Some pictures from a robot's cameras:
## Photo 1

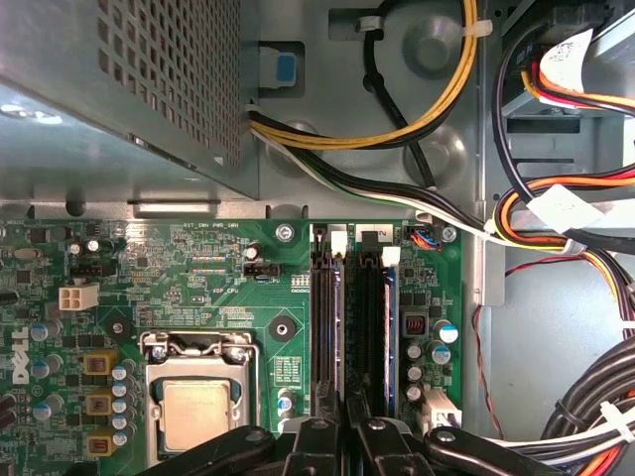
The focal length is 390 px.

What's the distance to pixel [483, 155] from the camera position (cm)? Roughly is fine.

18 centimeters

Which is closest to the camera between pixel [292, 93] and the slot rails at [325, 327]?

The slot rails at [325, 327]

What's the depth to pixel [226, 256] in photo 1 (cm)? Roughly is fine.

18 centimeters

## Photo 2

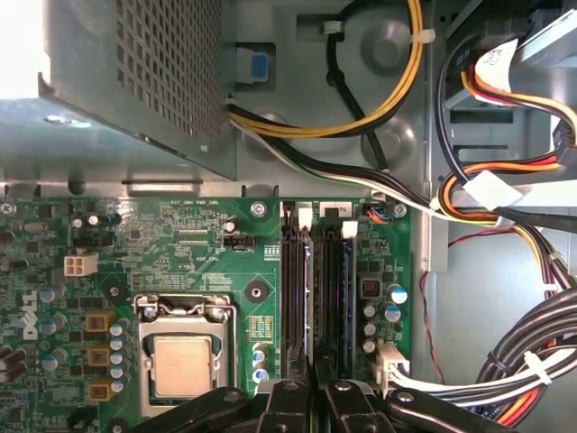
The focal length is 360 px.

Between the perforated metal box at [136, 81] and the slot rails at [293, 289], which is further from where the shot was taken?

The slot rails

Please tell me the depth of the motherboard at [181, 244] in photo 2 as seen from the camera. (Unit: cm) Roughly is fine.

19 centimeters

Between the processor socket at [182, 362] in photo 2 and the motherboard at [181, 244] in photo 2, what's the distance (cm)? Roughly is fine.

6 centimeters

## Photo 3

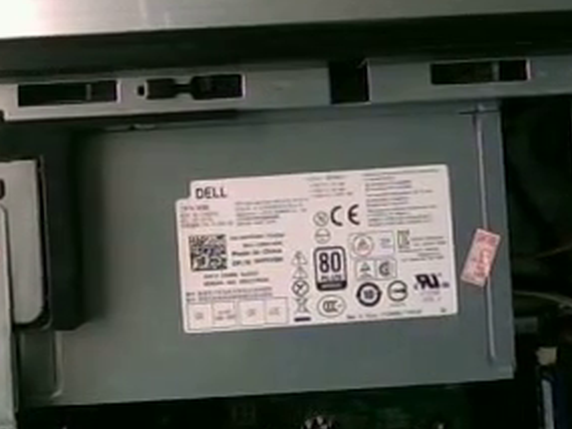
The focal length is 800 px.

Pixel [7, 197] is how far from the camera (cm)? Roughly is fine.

21 centimeters

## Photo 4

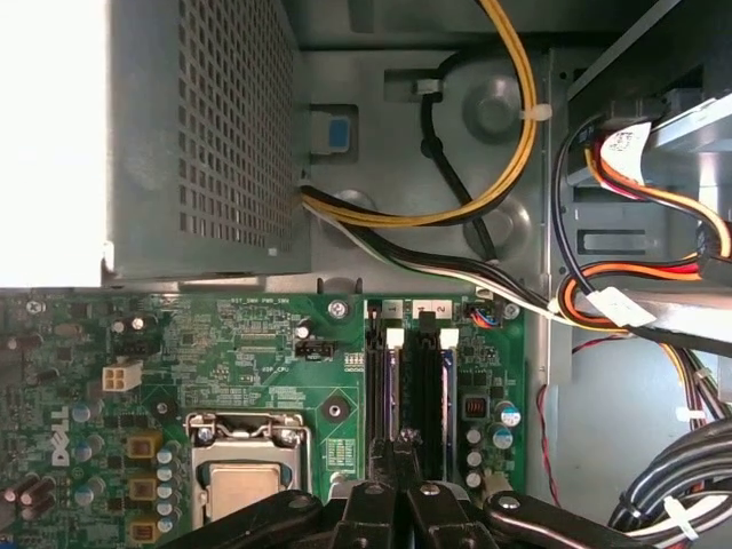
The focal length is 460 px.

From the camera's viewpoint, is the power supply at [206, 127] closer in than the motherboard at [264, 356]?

Yes

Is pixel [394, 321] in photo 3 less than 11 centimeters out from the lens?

No

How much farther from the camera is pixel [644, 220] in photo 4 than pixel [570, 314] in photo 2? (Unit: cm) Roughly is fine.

6 centimeters

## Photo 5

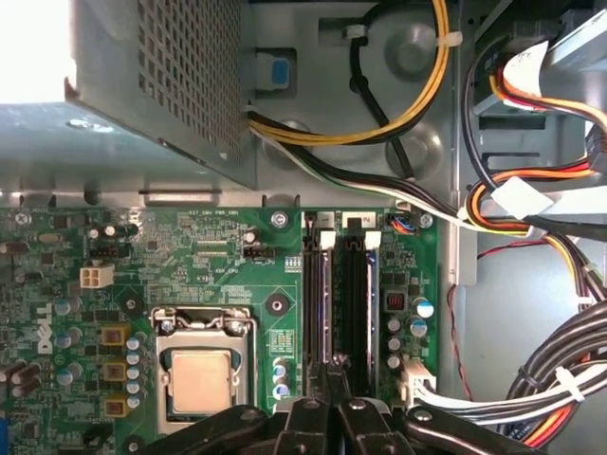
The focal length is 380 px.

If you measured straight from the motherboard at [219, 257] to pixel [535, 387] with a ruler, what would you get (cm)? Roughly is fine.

15 centimeters

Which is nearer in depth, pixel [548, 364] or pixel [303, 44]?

Pixel [548, 364]

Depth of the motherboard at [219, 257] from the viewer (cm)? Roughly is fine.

19 centimeters

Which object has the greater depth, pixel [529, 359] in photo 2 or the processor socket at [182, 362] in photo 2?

The processor socket at [182, 362] in photo 2

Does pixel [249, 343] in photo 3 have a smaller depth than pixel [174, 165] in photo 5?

No

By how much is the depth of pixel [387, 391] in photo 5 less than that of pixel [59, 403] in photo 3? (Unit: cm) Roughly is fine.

4 centimeters

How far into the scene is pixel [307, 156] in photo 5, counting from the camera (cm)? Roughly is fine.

18 centimeters

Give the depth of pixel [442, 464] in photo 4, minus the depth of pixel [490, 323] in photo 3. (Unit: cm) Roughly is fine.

-6 centimeters

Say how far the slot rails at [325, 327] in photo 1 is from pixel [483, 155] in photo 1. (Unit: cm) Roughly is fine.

11 centimeters

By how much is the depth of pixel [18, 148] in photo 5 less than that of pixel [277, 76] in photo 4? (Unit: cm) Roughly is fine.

6 centimeters

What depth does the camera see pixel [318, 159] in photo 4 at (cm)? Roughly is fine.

20 centimeters

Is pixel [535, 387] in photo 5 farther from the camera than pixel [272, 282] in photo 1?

No

